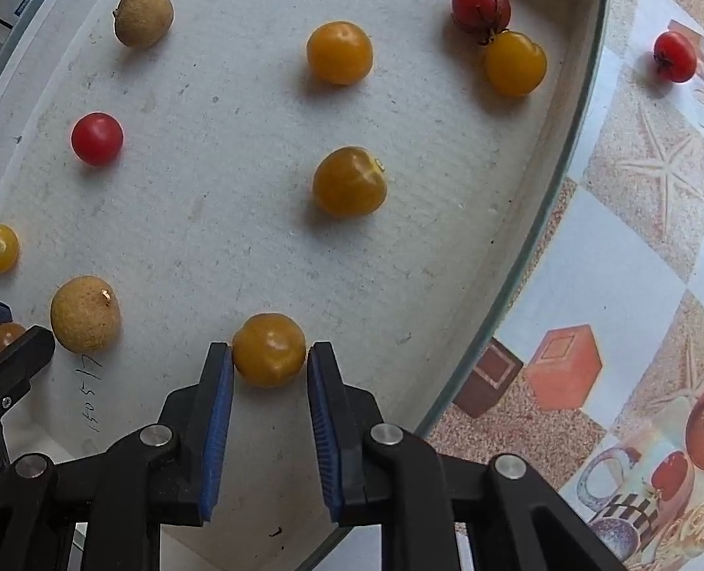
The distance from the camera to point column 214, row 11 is 13.3 cm.
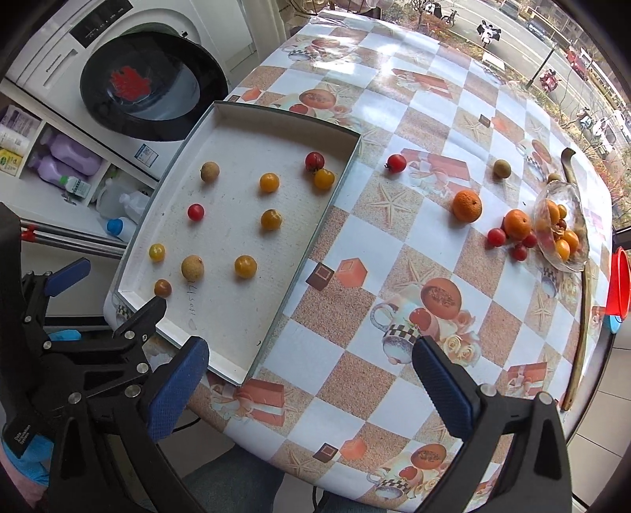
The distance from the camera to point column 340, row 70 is 28.2 cm.
